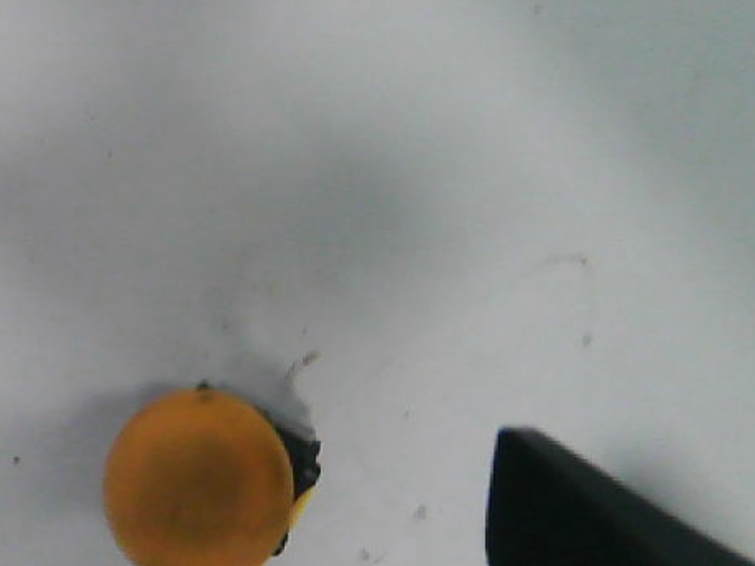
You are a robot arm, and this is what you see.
Planning a pinch grasp: is the yellow button narrower than the 4.9 centimeters finger gap?
Yes.
What depth does the camera see the yellow button at?
About 15.7 centimeters.
